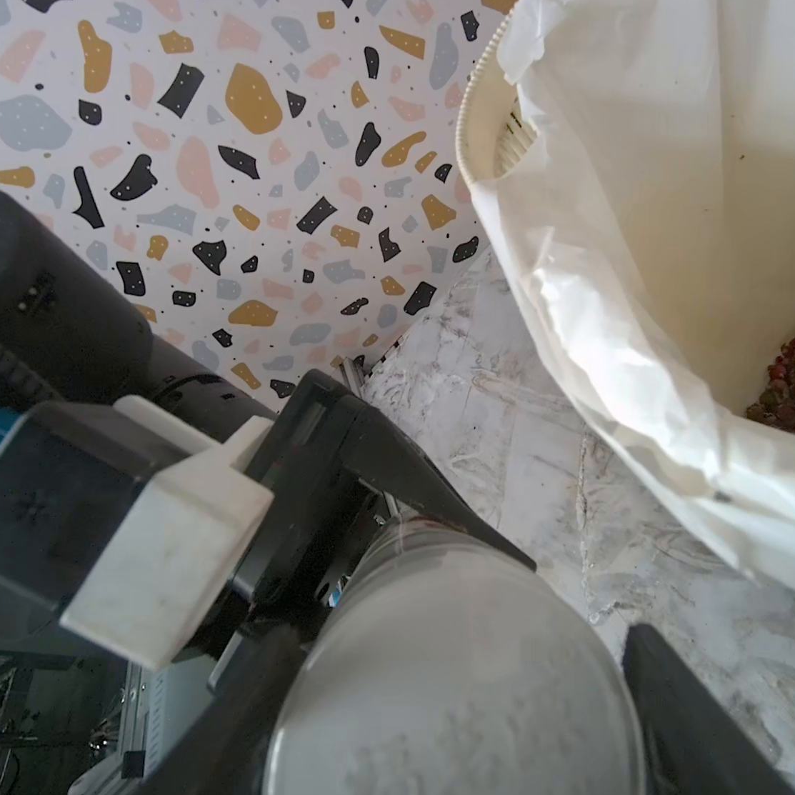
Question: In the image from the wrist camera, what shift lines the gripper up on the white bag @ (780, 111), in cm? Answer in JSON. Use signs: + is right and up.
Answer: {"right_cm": 15.8, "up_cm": 9.2}

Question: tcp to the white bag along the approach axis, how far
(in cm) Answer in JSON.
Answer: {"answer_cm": 21.2}

